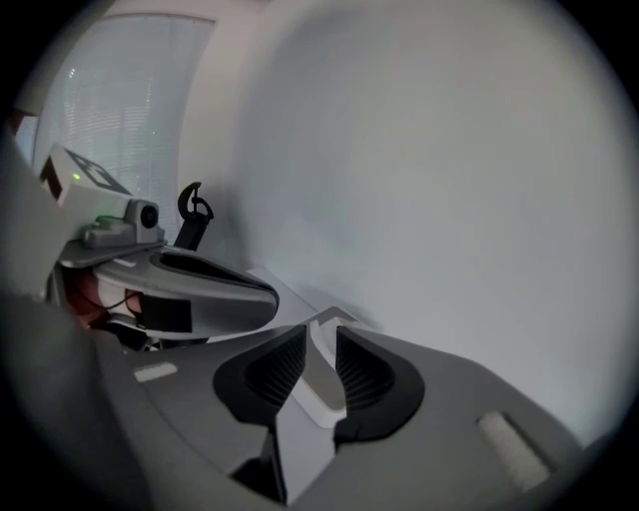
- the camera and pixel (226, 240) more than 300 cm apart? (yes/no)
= No.
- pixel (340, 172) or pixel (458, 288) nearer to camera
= pixel (458, 288)
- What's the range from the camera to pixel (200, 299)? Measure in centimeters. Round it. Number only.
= 6
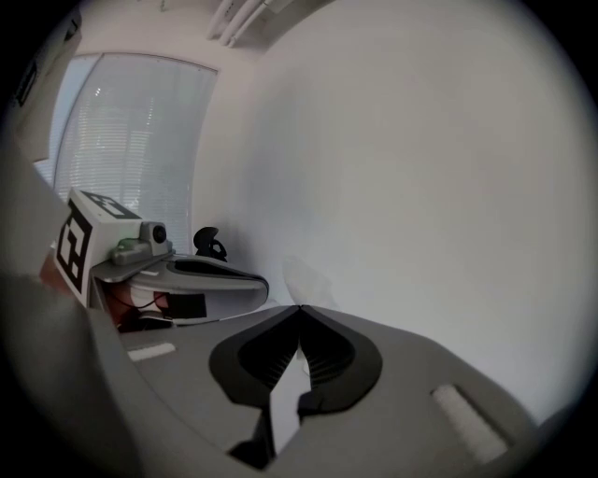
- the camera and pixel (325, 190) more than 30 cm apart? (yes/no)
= Yes.
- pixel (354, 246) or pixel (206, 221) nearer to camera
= pixel (354, 246)
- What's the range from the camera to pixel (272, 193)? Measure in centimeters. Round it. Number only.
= 71
